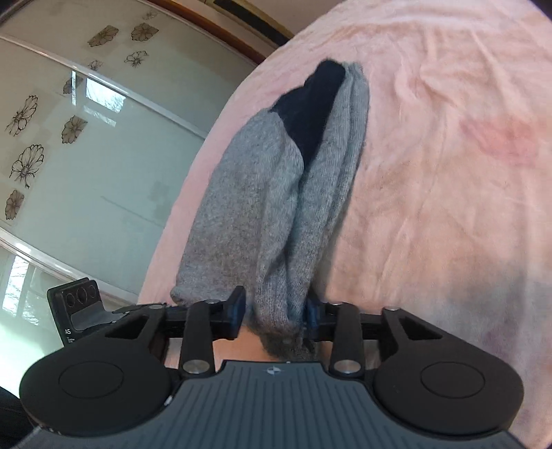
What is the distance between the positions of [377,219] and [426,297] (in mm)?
57

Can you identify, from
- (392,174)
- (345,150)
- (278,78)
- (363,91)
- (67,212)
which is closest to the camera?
(392,174)

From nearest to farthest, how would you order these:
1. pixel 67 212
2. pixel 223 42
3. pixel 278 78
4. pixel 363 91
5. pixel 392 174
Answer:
1. pixel 392 174
2. pixel 363 91
3. pixel 278 78
4. pixel 67 212
5. pixel 223 42

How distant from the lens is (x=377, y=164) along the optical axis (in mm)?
158

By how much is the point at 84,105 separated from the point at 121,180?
15.54 inches

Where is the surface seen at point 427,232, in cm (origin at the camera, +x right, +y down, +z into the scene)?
(7.5, 0.1, 10.9)

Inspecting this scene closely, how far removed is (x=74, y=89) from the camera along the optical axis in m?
0.718

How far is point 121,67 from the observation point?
87.4 centimetres

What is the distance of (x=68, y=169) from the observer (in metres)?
0.707

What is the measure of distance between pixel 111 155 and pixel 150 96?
357 mm

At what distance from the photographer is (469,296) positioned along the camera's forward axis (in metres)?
0.080

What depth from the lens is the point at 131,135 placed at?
2.875 feet

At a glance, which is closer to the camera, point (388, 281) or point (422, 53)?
point (388, 281)

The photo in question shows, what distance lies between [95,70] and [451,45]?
130.0 cm

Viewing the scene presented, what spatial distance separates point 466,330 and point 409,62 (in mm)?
211

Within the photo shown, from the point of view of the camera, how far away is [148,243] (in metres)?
0.871

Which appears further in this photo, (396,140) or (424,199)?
(396,140)

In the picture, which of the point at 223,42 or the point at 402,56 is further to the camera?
the point at 223,42

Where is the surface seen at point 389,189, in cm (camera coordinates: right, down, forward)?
(7.0, -2.5, 14.1)

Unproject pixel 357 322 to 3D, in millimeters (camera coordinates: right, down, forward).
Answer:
(29, 31, 79)

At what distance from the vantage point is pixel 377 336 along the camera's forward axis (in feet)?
0.273

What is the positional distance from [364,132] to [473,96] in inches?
3.63

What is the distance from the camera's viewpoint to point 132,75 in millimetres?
908
